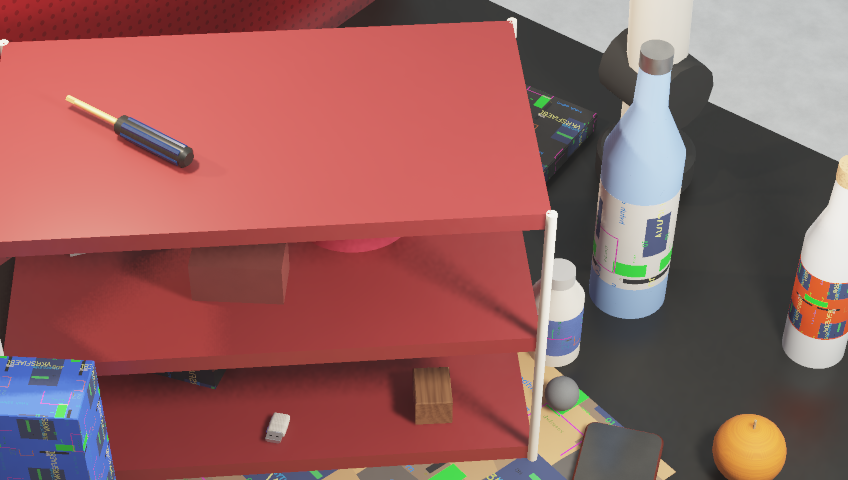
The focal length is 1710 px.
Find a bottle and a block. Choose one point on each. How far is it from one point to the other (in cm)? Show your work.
Bottle: pixel (562, 314), depth ≈ 158.1 cm
Block: pixel (432, 395), depth ≈ 154.1 cm
Offset in the image plane ≈ 14.0 cm
Depth offset = 158.1 - 154.1 = 4.0 cm
Distance = sqrt(offset in the image plane^2 + depth offset^2) = sqrt(14.0^2 + 4.0^2) = 14.6 cm
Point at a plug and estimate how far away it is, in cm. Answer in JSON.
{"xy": [277, 427], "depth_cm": 154.1}
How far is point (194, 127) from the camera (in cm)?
141.7
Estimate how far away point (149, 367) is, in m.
1.425
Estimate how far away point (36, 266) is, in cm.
149.8
